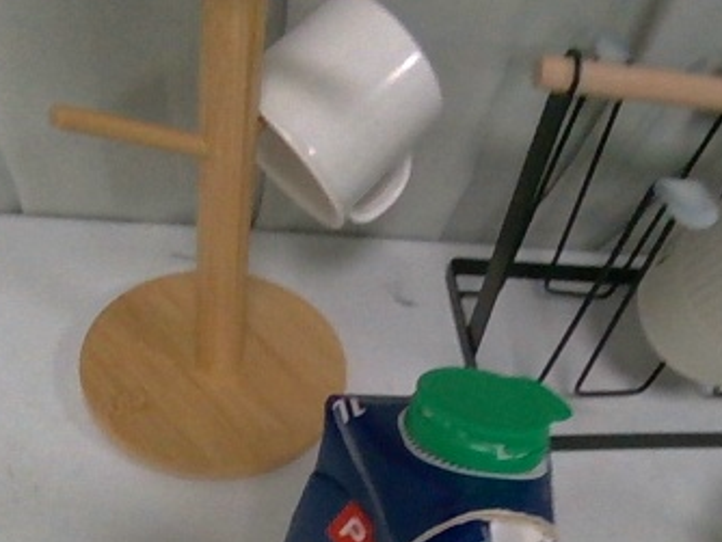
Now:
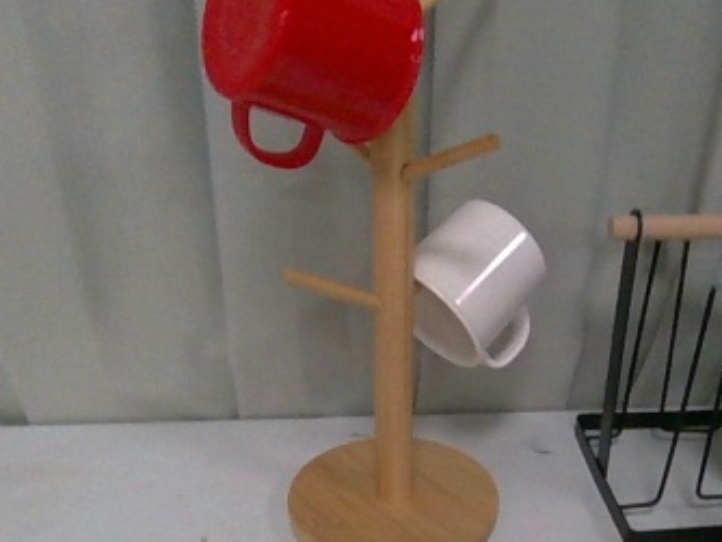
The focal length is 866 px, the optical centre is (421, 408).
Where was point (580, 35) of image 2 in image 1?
out of view
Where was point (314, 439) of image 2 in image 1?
[123, 259]
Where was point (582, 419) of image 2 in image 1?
[458, 265]
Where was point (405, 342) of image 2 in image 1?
[240, 195]
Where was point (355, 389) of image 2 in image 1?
[179, 198]
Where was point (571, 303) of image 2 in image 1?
[466, 129]
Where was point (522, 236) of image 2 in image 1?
[412, 59]
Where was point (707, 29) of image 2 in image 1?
out of view
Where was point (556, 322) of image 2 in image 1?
[443, 149]
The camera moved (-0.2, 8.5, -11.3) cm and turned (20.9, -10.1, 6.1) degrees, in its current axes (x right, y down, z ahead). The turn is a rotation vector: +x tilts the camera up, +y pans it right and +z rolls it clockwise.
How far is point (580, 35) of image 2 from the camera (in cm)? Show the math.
In image 1: out of view, so can't triangulate
Depth by eye ≈ 46.2 cm
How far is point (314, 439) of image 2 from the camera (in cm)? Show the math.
In image 1: (123, 259)
Lens distortion: small
With the camera's turn undone = (123, 259) rotated by (-20.9, 10.1, -6.1) degrees = (288, 602)
Parallax in y = 602 - 439 = 163 px
Pixels from centre = 602 - 408 = 194 px
Depth = (focal length × move down - pixels from centre × move ahead) / parallax = (866 × 8.5 - 194 × (-11.3)) / 163 = (7361 - (-2192.2)) / 163 = 9553.2 / 163 = 58.6 cm
